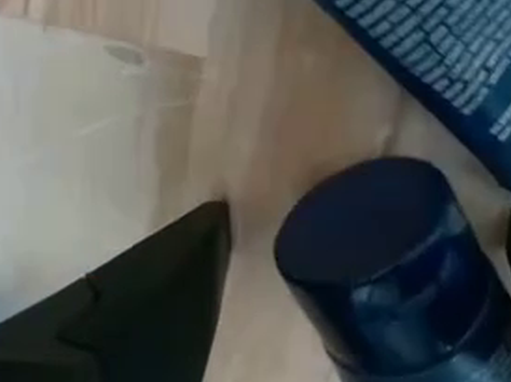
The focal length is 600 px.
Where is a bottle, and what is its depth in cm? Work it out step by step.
Position in the image: (383, 263)
Opposite edges: (342, 378), (504, 290)
Size in the image = sqrt((504 - 342)^2 + (378 - 290)^2) = 184 px
Physical size ≈ 2.8 cm
Depth = focal length * physical size / size in the image = 600 * 2.8 / 184 = 9.1 cm
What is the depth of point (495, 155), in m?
0.092
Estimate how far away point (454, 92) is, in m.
0.086
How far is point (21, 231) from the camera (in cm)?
10.6
